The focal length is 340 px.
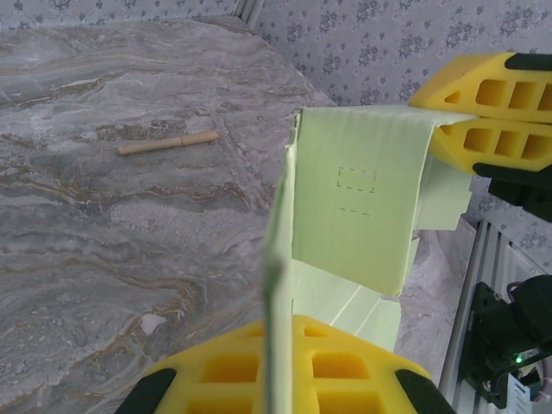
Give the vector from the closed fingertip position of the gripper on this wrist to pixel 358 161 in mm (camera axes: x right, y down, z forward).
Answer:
(25, -51, 23)

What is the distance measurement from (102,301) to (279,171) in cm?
30.1

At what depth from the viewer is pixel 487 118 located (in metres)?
0.143

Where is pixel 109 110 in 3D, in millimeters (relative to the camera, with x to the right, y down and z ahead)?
(-219, -124, 431)

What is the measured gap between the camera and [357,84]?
75.9cm

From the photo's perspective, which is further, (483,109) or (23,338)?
(23,338)

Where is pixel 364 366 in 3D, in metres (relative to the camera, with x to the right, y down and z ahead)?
(0.016, 0.031, 0.065)

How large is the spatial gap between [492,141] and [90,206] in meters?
0.350

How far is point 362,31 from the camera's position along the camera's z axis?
2.308 ft

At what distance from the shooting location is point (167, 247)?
35.7 centimetres

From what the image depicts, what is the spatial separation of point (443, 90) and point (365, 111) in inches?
2.15

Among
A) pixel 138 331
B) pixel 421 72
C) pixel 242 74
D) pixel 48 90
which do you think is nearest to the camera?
pixel 138 331

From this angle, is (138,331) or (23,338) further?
(138,331)

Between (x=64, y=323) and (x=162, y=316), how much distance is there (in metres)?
0.079

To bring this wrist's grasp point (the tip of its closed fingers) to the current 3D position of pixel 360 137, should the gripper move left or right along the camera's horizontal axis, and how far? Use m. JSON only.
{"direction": "right", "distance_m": 0.026}

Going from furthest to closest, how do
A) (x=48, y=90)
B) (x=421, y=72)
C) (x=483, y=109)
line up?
1. (x=421, y=72)
2. (x=48, y=90)
3. (x=483, y=109)

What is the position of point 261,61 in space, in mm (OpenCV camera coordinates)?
(-38, -299, 692)

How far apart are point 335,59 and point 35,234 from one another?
2.220 feet

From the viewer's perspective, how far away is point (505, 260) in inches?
26.39

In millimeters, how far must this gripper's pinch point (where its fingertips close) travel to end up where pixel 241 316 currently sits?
272

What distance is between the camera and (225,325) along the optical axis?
0.337 m

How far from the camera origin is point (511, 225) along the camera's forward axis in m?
0.716

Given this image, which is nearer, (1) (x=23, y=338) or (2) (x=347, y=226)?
(2) (x=347, y=226)

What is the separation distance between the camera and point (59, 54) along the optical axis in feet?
1.468

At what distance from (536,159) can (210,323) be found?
0.292m

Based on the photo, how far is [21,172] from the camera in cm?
33.1

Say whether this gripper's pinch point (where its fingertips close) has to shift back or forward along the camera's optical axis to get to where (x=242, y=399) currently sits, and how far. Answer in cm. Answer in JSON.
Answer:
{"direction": "back", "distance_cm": 3.5}
